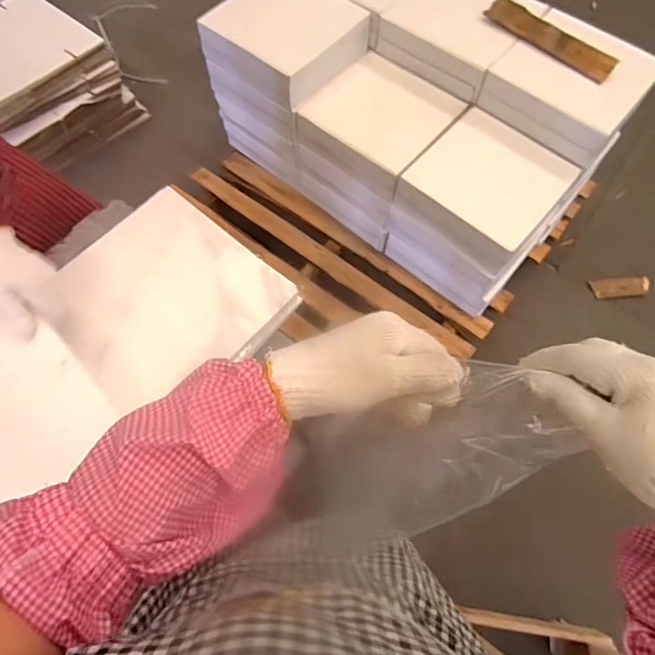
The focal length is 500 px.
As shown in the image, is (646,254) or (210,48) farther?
(646,254)

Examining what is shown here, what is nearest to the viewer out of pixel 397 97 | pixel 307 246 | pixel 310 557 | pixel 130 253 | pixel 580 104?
pixel 310 557

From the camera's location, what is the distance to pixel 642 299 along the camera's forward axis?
151.6 cm

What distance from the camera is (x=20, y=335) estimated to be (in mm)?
602

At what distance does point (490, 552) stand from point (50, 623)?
1139 millimetres

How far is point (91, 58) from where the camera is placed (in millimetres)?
1511

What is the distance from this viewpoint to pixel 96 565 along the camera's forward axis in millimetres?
307

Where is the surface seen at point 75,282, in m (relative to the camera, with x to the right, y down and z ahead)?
(-0.346, -0.064, 0.690)

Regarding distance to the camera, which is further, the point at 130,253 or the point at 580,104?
the point at 580,104

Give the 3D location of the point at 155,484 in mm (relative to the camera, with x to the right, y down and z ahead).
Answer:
(-108, 98, 322)

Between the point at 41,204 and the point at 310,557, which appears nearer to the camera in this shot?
the point at 310,557

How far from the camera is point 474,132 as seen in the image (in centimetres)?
121.8

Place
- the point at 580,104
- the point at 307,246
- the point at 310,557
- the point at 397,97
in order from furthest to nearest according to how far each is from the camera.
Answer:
the point at 307,246 → the point at 397,97 → the point at 580,104 → the point at 310,557

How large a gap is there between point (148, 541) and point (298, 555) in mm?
245

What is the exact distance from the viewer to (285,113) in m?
1.27

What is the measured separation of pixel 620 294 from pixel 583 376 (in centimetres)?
142.2

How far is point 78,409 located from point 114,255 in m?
0.26

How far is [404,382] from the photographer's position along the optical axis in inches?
13.14

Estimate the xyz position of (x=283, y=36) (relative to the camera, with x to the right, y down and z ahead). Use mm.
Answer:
(-108, -732, 1202)

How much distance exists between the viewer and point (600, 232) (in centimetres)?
163.6

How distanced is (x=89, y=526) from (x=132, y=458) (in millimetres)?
44

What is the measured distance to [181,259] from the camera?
77.4 centimetres

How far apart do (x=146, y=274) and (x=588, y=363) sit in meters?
0.64
